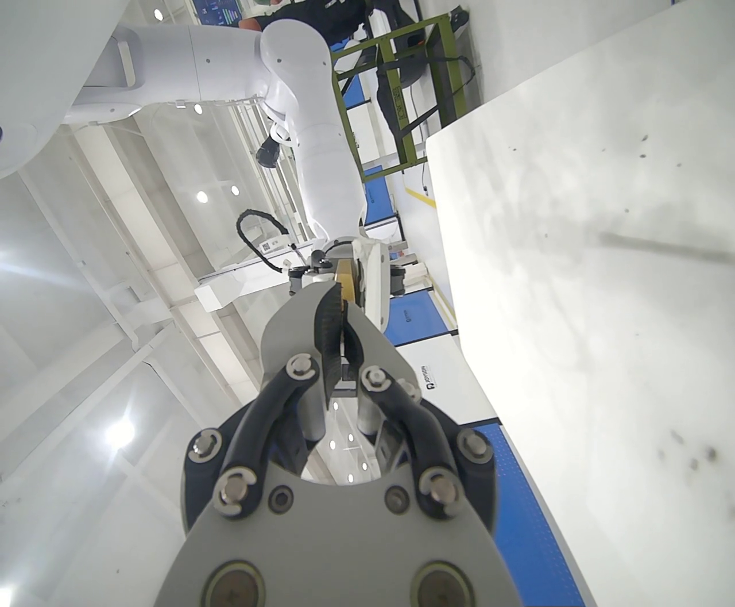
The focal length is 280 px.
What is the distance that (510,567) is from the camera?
4.977 ft

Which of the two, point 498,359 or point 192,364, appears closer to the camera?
point 498,359

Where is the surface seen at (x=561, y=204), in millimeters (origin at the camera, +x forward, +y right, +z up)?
(229, 185, 88)

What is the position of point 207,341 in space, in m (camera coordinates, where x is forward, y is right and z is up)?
(3.929, -2.028, -0.508)

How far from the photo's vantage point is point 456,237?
56.2 centimetres

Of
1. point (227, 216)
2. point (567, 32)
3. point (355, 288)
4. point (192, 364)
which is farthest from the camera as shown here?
point (227, 216)

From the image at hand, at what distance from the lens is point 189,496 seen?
62 millimetres

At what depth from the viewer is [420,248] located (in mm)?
4781

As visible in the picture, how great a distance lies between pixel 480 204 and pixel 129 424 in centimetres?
370.5

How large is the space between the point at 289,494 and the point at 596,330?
0.279 m

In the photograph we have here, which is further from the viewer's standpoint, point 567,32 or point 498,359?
point 567,32

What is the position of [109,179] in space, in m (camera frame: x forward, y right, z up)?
(3.043, -2.794, 1.494)

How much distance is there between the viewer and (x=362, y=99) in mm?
4710

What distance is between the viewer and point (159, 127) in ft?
12.273

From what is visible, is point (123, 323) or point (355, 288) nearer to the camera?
point (355, 288)

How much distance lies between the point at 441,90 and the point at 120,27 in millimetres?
1731

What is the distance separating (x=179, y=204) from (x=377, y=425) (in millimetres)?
4942

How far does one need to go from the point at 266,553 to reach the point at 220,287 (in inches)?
160.38

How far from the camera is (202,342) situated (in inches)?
155.00

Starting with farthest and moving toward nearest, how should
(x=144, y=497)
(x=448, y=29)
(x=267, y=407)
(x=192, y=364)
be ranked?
(x=192, y=364), (x=144, y=497), (x=448, y=29), (x=267, y=407)

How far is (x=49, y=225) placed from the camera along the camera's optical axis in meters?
2.394

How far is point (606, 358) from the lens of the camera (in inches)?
8.53

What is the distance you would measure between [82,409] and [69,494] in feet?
2.380
